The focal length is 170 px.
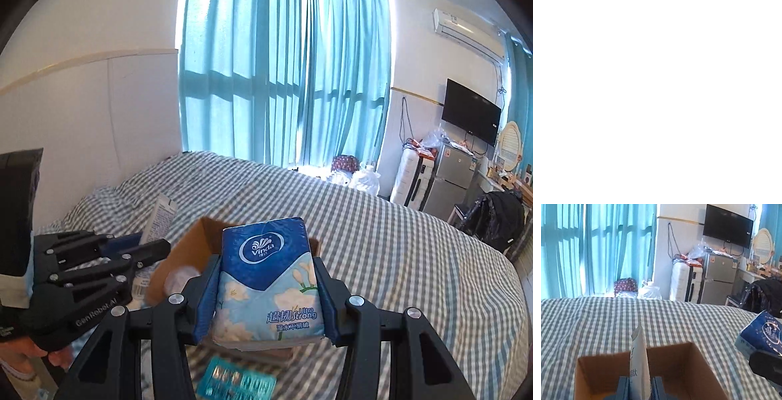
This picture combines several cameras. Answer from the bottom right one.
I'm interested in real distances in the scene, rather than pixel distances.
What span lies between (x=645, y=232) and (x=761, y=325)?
7.332 ft

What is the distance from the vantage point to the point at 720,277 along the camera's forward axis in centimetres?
195.0

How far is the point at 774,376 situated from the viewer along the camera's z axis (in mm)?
91

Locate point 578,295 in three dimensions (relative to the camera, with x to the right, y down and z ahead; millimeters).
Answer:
(-1017, -114, 2002)

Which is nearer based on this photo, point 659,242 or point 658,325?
point 658,325

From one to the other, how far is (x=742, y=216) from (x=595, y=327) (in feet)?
7.739

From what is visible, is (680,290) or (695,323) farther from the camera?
(680,290)

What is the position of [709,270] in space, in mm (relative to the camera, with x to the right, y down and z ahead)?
(546, -368, 1899)

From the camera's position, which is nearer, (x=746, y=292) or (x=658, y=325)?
(x=658, y=325)

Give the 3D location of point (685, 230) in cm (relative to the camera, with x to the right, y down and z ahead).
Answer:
(31.5, -92.0, 207.7)

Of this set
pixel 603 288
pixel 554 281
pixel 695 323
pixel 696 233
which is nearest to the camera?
pixel 695 323

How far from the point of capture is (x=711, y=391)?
0.253m

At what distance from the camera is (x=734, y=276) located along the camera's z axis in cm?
197.6

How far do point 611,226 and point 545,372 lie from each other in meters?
2.104

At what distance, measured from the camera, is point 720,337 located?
504 millimetres

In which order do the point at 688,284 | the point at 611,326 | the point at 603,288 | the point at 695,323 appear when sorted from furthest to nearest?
the point at 603,288 → the point at 688,284 → the point at 695,323 → the point at 611,326

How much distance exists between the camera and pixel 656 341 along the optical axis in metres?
0.464

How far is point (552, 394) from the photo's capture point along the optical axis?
0.254 meters

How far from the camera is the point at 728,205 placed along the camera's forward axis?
196.6cm

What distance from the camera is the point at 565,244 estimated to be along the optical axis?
1431 mm

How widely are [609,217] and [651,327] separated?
198.3 centimetres

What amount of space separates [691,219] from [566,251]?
149.9cm

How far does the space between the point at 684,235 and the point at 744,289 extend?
3.350ft
